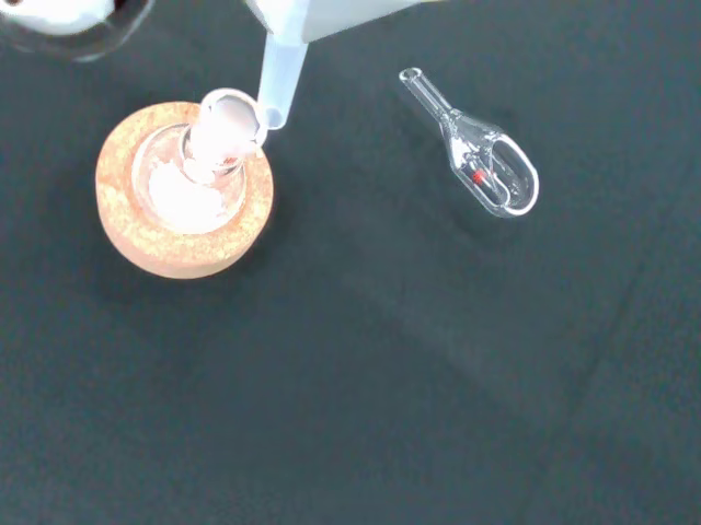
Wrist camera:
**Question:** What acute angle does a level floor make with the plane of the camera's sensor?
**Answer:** 23°

